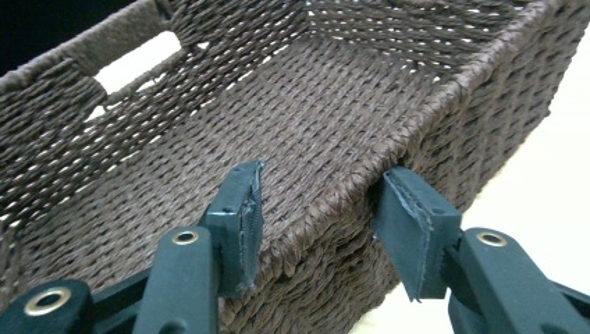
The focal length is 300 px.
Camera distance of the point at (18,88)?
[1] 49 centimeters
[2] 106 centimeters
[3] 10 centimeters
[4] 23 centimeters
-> 4
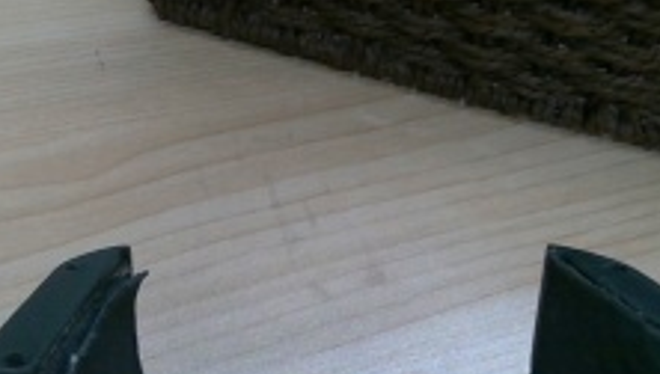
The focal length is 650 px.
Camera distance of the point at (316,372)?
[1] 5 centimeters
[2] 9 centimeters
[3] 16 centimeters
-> 3
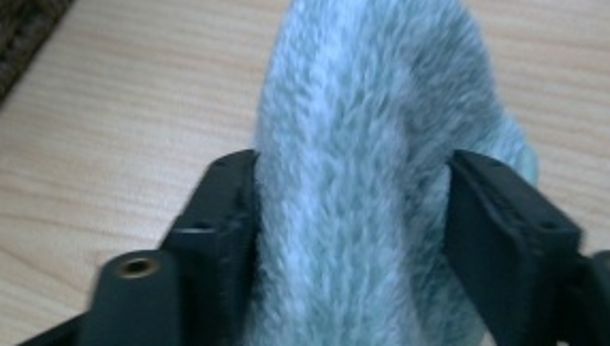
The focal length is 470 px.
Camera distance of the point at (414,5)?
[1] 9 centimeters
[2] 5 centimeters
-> 1
